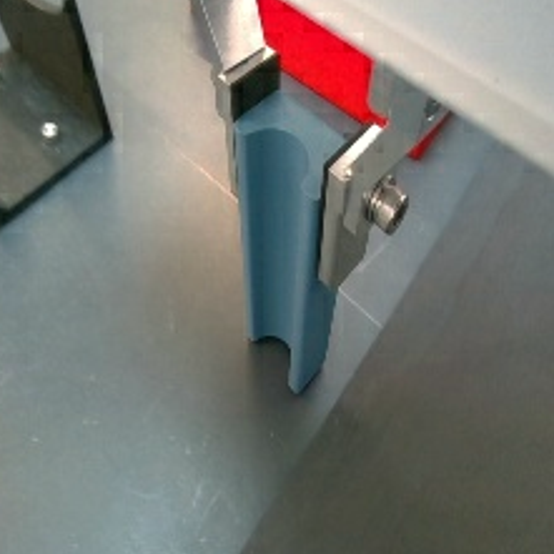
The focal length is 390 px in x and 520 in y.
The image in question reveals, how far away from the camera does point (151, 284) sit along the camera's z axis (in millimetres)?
225

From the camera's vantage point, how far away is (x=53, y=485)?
175 millimetres

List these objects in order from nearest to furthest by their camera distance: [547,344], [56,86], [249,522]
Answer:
[547,344]
[249,522]
[56,86]

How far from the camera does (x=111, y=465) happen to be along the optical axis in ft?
0.59

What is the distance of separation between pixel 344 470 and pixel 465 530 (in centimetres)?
5.3

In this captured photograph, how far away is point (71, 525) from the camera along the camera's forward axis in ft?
0.55

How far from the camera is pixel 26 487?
0.17 meters

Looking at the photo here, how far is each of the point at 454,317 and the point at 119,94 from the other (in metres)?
0.26

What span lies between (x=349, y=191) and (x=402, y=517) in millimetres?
81

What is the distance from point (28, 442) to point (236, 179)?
0.14 m

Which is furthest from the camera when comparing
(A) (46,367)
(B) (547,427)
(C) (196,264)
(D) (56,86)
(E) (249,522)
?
(D) (56,86)

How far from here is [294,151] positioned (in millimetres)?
131

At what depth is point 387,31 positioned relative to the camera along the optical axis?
76 millimetres

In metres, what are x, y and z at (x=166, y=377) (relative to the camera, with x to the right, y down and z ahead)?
(-0.057, 0.039, 0.200)

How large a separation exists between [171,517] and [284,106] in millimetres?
139

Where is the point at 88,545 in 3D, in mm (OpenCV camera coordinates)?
(-81, 87, 164)

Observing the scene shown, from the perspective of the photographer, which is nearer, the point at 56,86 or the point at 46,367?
the point at 46,367

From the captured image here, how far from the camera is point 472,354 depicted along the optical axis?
0.15 meters

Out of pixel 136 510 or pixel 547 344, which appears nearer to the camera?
pixel 547 344

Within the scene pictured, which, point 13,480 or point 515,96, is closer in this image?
point 515,96

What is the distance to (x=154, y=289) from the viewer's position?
224 mm

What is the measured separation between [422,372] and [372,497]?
0.05 meters

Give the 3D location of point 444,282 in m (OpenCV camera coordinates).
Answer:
(0.087, 0.002, 0.203)
